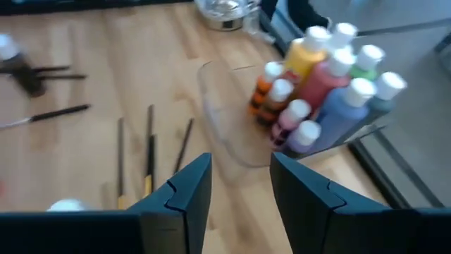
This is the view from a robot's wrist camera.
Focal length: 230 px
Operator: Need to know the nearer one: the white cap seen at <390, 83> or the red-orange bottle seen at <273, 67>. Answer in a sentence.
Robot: Of the two, the white cap seen at <390, 83> and the red-orange bottle seen at <273, 67>, the one nearest the camera is the white cap.
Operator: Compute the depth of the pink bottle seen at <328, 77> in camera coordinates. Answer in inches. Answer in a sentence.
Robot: From the viewpoint of this photo, the pink bottle seen at <328, 77> is 11.6 in away.
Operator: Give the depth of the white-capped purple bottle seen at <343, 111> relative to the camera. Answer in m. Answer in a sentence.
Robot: The range from the camera to the white-capped purple bottle seen at <343, 111> is 0.267 m.
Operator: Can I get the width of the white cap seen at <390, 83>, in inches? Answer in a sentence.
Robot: Measured across, the white cap seen at <390, 83> comes to 1.4 in.
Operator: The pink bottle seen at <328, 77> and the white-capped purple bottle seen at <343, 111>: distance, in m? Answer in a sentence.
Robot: The actual distance between the pink bottle seen at <328, 77> and the white-capped purple bottle seen at <343, 111> is close to 0.053 m.
